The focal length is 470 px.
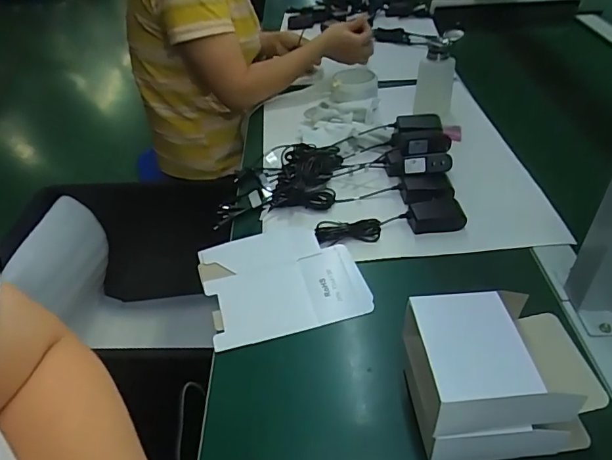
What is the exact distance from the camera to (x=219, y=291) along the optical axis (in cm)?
57.4

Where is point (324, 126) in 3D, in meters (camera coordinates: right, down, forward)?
(0.033, -0.187, 0.848)

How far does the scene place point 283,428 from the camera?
0.473 m

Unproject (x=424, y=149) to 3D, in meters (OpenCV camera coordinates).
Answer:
(0.180, -0.122, 0.716)

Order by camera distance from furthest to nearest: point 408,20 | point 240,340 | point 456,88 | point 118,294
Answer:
point 408,20 → point 118,294 → point 456,88 → point 240,340

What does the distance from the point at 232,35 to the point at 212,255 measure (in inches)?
16.82

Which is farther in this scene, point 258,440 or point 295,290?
point 295,290

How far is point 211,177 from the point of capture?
1012 mm

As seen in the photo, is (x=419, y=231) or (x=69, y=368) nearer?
(x=69, y=368)

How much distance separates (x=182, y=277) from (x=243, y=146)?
32.0 cm

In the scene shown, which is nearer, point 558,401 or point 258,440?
point 558,401

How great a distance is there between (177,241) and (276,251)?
17.69 inches

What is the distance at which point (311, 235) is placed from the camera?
638 millimetres

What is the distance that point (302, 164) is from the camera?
0.716m

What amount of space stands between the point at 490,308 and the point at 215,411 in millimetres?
291

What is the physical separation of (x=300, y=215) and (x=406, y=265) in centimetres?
17.4

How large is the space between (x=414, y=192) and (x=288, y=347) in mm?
305

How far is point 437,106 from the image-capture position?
0.951 metres

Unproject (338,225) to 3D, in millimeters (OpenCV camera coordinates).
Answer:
(44, -7, 641)

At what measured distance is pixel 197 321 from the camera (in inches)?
45.02

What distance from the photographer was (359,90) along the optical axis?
0.869m

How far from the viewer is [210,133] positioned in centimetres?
104.3

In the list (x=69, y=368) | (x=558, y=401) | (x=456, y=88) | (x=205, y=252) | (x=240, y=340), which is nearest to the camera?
(x=69, y=368)
